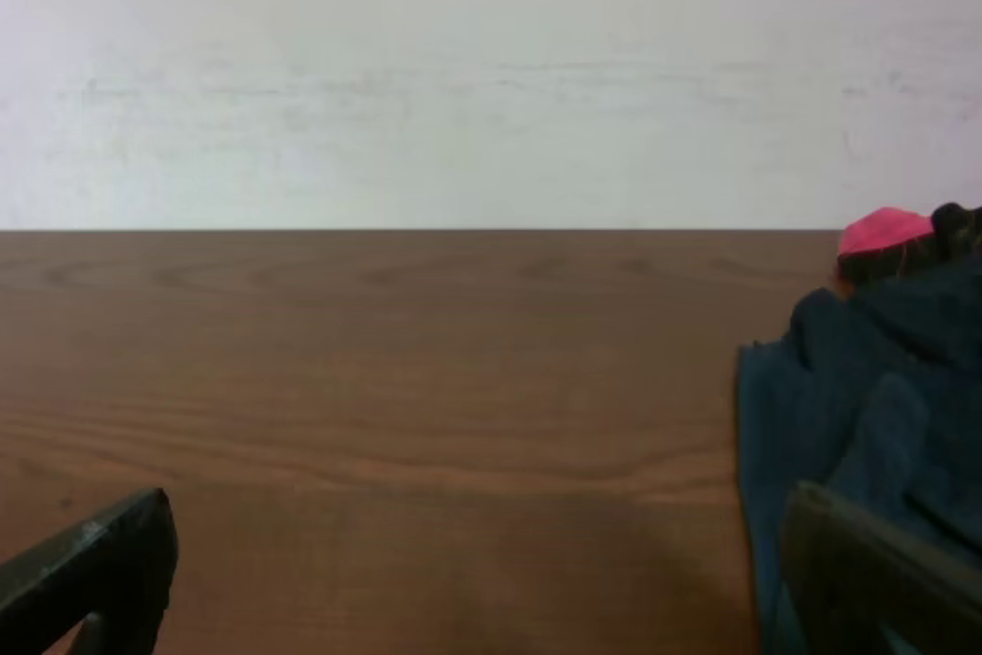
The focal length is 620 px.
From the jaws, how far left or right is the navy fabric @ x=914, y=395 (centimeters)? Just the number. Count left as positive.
-22.1
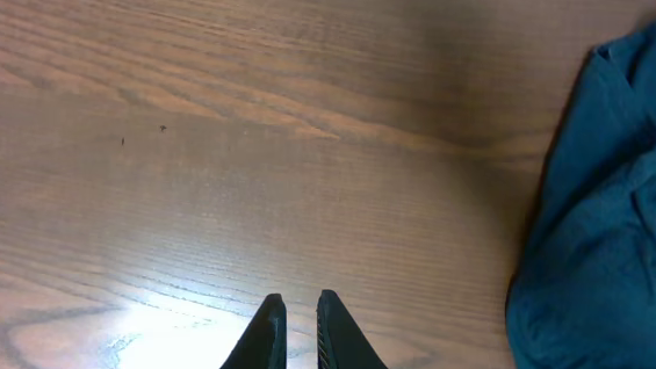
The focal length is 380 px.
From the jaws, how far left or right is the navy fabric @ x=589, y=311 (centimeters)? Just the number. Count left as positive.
-25.0
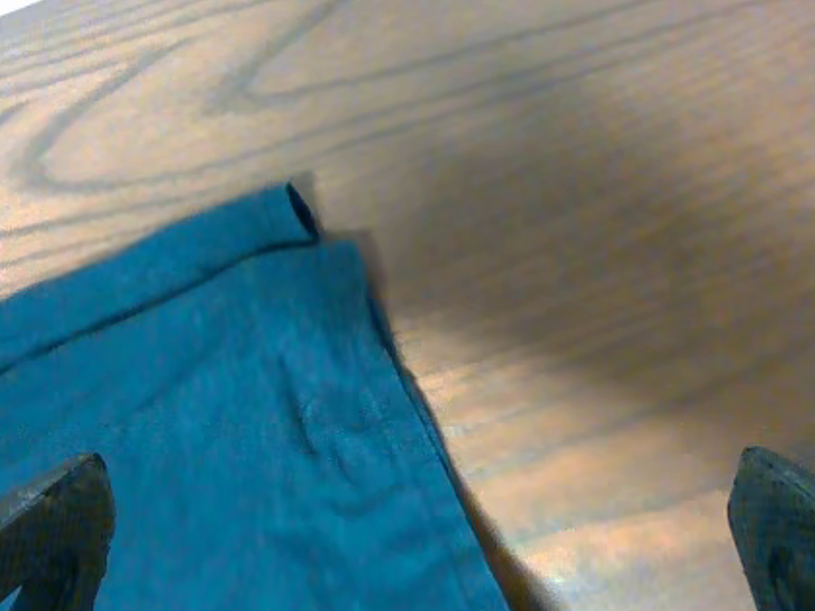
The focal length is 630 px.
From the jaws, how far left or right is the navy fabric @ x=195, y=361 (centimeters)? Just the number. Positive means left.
9.3
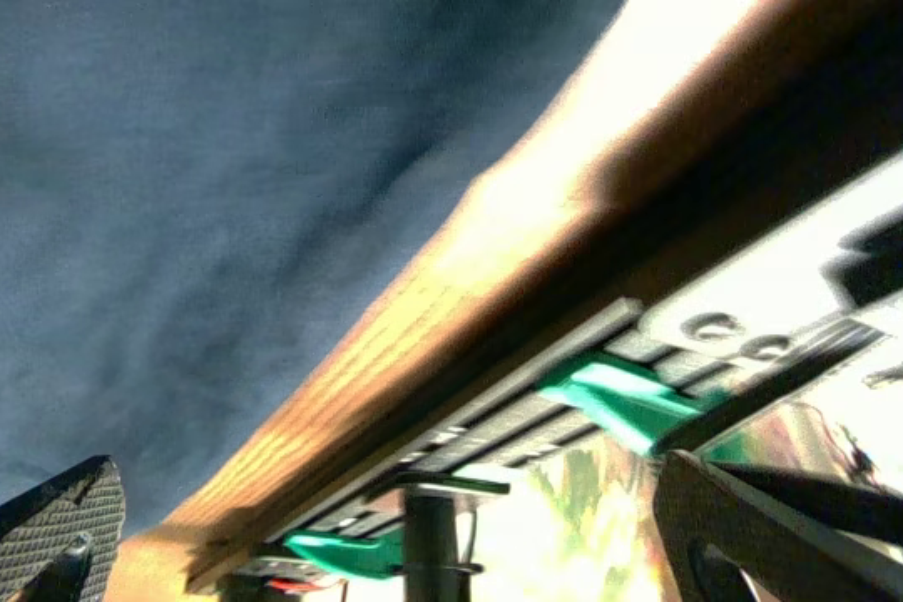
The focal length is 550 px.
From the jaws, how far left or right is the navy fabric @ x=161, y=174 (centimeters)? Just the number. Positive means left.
4.5
